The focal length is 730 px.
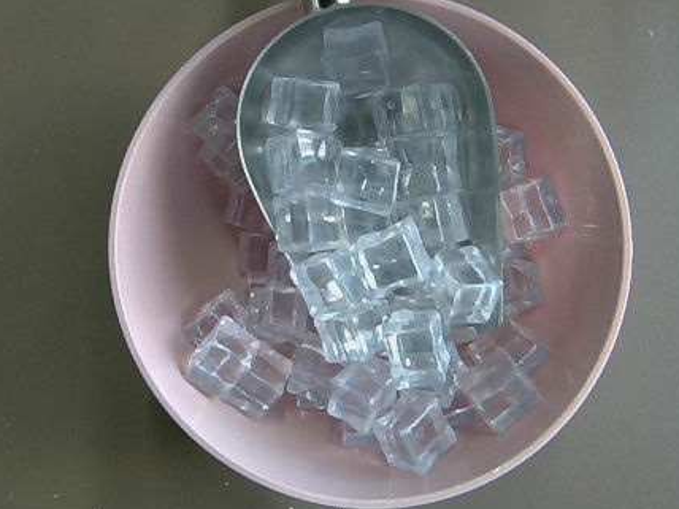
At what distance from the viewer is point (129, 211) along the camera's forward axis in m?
0.29

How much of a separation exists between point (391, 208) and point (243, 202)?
0.291 ft

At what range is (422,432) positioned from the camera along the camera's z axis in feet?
0.98

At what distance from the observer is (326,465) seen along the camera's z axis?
30.5 cm

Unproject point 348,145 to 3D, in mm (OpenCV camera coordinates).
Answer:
(3, -44, 296)

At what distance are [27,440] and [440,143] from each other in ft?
0.84

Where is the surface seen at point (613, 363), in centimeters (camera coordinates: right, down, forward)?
(13.7, 5.5, 37.9)

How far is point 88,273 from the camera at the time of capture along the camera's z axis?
1.239 ft

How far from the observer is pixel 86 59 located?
383mm

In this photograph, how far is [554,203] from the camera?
0.33 meters

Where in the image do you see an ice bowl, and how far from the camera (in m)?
(145, 241), 0.300 m

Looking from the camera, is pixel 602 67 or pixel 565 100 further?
pixel 602 67

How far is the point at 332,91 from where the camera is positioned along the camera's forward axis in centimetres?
29.2

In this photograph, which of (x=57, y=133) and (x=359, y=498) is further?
(x=57, y=133)

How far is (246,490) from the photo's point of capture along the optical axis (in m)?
0.37

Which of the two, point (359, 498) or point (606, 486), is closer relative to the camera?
point (359, 498)

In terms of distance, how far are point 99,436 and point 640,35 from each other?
34.8 cm

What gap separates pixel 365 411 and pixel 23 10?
0.28 m
